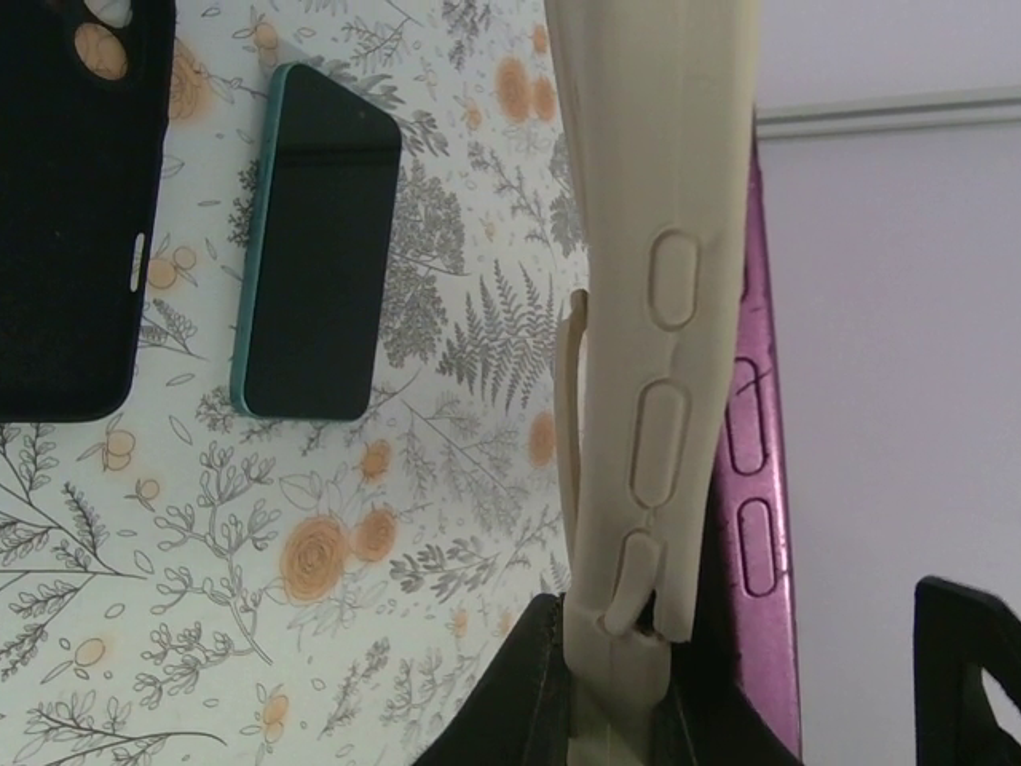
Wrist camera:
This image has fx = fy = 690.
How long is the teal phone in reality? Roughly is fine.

About 15 cm

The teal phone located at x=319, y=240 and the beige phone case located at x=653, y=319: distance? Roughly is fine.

About 28 cm

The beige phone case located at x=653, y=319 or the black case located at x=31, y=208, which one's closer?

The beige phone case

